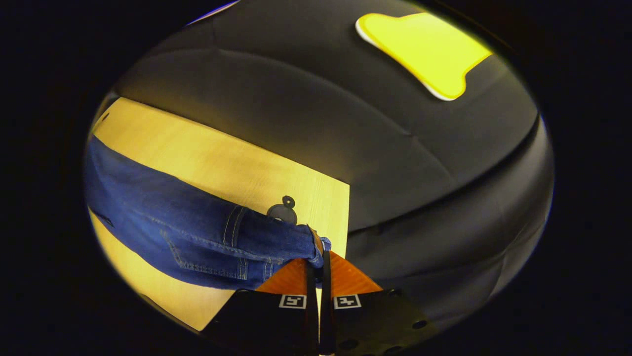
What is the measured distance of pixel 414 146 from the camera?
8.26 inches

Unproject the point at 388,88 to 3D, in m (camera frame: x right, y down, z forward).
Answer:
(0.080, -0.117, 0.133)

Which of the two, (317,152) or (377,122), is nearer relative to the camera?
(377,122)

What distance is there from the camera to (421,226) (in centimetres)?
37.3

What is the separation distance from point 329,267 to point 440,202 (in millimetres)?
412

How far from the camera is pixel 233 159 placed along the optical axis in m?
0.27

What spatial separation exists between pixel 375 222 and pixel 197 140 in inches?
22.38

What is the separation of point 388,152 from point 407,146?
0.03 meters

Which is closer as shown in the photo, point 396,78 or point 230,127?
point 396,78

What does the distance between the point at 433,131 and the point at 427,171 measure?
119mm

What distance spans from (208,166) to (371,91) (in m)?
0.28

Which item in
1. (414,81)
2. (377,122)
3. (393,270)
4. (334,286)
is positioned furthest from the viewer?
(393,270)

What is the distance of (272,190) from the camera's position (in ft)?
0.92

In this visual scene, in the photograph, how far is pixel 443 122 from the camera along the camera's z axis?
5.98 inches

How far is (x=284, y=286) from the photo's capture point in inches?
2.98

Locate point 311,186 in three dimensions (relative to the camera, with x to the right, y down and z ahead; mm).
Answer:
(-11, 11, 332)

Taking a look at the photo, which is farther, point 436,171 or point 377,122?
point 436,171

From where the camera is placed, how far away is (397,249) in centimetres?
41.4

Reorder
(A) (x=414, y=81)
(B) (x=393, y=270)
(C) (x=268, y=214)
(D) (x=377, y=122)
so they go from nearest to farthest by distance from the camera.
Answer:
1. (A) (x=414, y=81)
2. (D) (x=377, y=122)
3. (C) (x=268, y=214)
4. (B) (x=393, y=270)

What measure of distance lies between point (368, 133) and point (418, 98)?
0.309 feet

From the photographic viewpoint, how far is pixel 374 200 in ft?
1.35

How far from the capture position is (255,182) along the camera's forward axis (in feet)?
0.89

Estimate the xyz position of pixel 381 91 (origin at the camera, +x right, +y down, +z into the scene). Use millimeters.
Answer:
(73, -115, 139)
